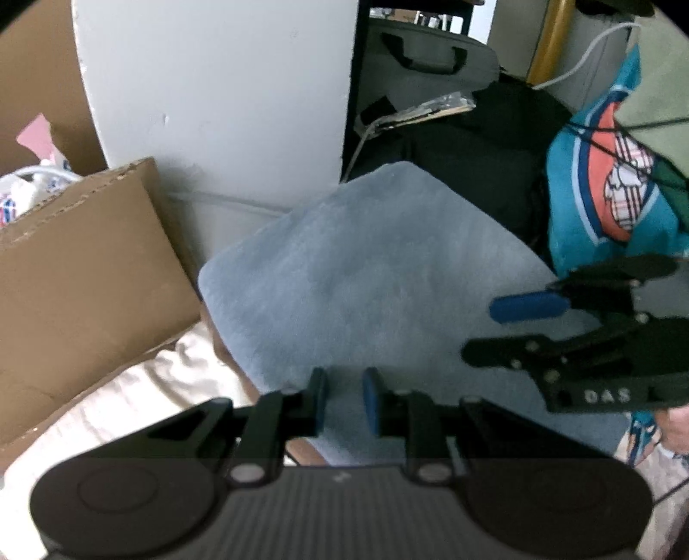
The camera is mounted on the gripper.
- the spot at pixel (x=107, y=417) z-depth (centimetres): 29
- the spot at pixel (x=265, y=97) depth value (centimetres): 19
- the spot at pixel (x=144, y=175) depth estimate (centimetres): 18
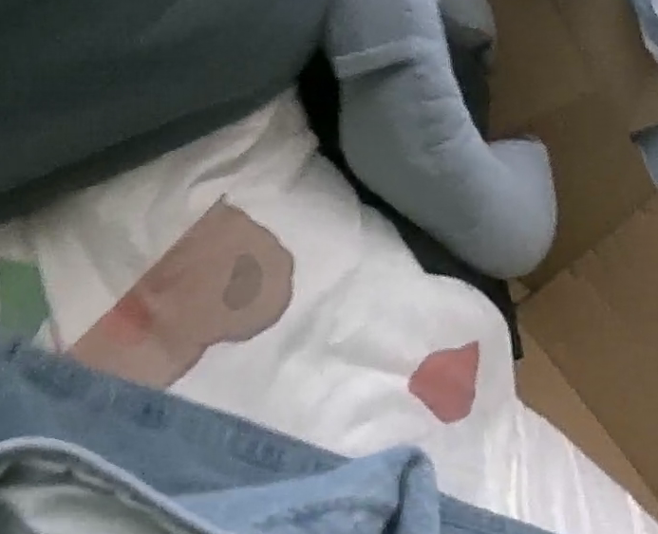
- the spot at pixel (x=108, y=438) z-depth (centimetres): 32
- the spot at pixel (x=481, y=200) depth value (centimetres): 49
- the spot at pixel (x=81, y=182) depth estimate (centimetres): 38
